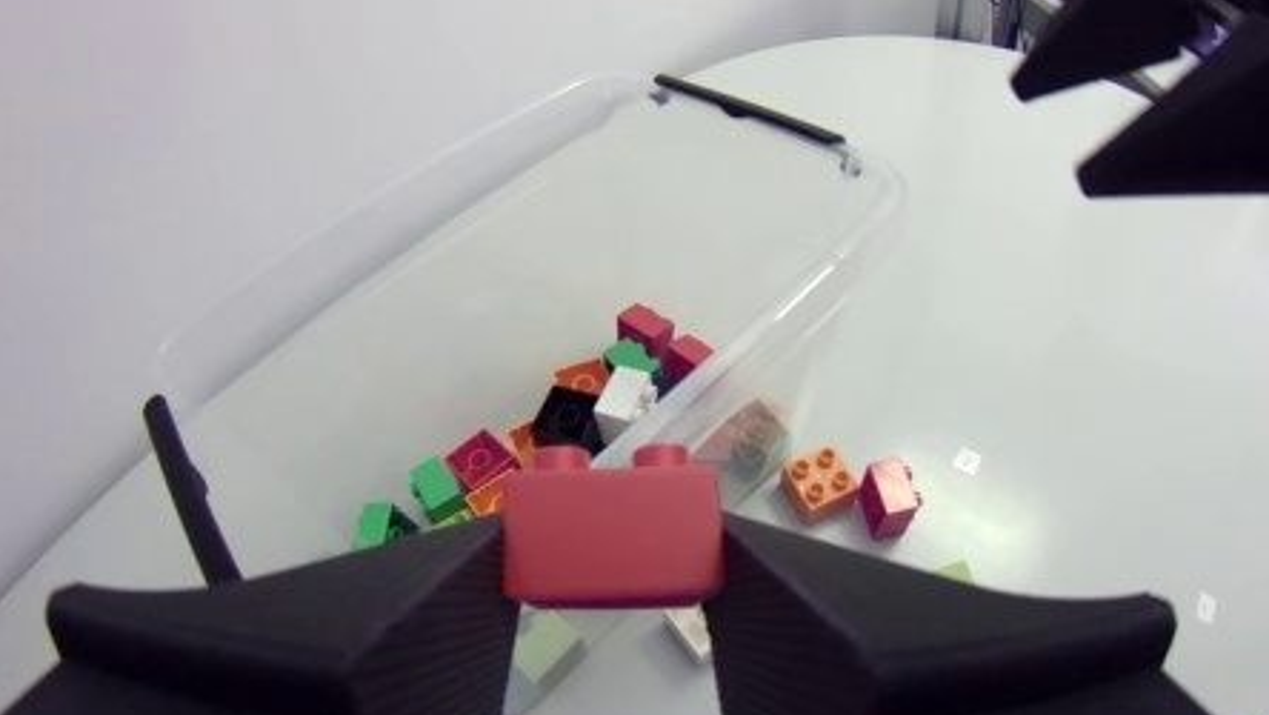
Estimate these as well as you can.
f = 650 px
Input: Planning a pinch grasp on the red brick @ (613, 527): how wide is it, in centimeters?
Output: 2.0 cm
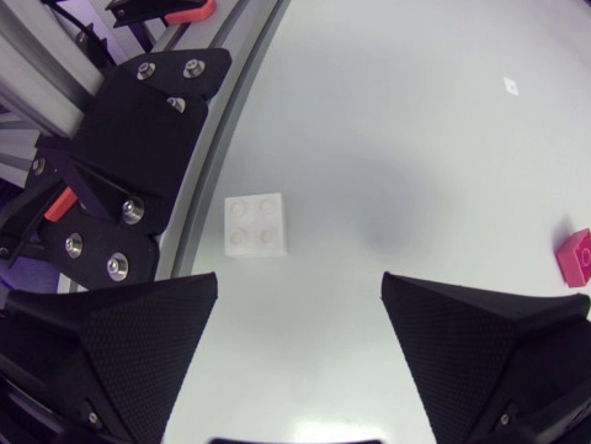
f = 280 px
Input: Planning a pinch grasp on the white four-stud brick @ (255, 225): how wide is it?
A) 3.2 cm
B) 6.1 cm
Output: A
